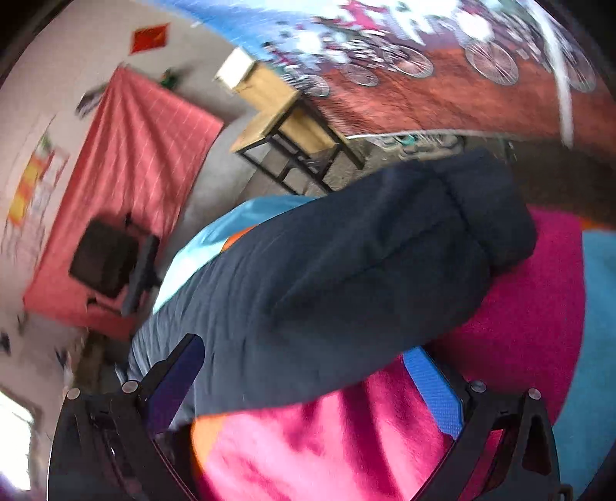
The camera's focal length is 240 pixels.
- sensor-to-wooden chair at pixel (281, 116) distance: 23.3 inches.
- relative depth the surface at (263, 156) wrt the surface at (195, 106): 17.6 inches.
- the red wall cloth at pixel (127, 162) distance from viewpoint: 44.4 inches.
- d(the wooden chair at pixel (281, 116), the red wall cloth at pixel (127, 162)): 48.8 inches.
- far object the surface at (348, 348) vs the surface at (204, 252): The surface at (204, 252).
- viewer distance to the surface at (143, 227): 49.1 inches.
